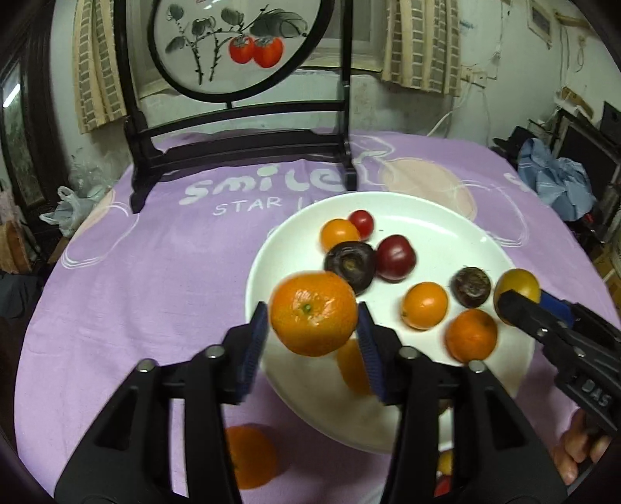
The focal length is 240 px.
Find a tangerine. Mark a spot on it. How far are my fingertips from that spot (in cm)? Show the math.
Where the fingertips would meet: pixel (309, 308), depth ≈ 13.1 cm
Tangerine: pixel (313, 308), depth ≈ 10.1 cm
Forward = object depth − fingertip depth = 10.1 − 13.1 = -3.0 cm
Right of the fingertips ≈ 0.2 cm
Down from the fingertips ≈ -0.8 cm
Total distance = √(forward² + right² + down²) = √((-3.0)² + 0.2² + (-0.8)²) = 3.1 cm
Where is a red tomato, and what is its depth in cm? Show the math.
Pixel: (361, 219)
Edges: (355, 211), (370, 234)
Span in pixels = √((370 − 355)² + (234 − 211)²) = 27 px
Real span ≈ 2.8 cm
Depth = focal length × real span / span in pixels = 240 × 2.8 / 27 = 24.9 cm
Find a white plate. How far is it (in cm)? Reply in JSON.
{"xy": [447, 242], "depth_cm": 23.6}
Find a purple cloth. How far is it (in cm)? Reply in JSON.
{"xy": [154, 284], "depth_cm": 20.5}
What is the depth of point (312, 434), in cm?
12.3
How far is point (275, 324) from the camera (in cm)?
10.5
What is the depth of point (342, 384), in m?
0.144
